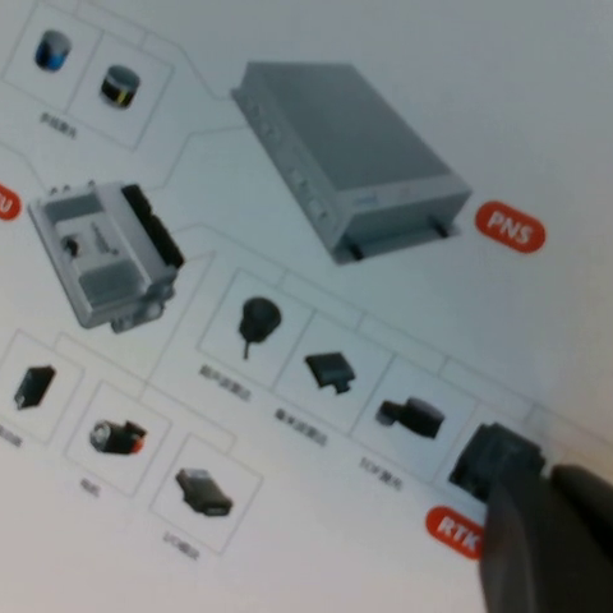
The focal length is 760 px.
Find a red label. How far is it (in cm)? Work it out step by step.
Pixel: (501, 222)
Edges: (478, 211), (543, 243)
Apparent span = √((543 − 478)² + (243 − 211)²) = 72 px
Actual span ≈ 1.1 cm
Depth = focal length × actual span ÷ apparent span = 760 × 1.1 ÷ 72 = 11.6 cm
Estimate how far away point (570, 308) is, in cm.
12.3
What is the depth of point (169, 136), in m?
0.14
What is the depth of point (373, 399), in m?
0.13
